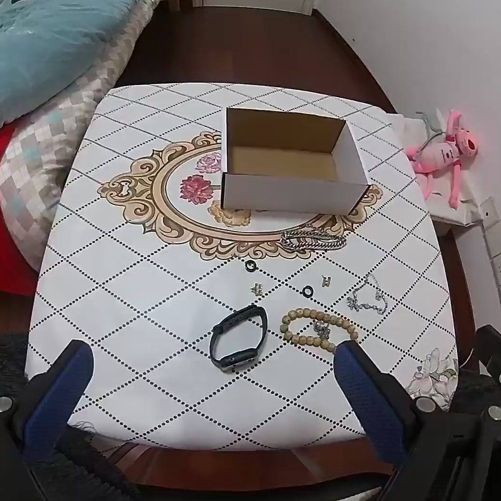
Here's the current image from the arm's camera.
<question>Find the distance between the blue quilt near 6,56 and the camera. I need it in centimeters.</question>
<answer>31.7</answer>
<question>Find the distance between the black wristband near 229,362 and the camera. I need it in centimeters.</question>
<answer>26.7</answer>
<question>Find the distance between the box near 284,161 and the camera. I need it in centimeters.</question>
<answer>39.7</answer>
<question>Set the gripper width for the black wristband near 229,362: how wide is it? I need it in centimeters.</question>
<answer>6.8</answer>
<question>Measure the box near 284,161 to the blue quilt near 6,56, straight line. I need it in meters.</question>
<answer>0.504</answer>
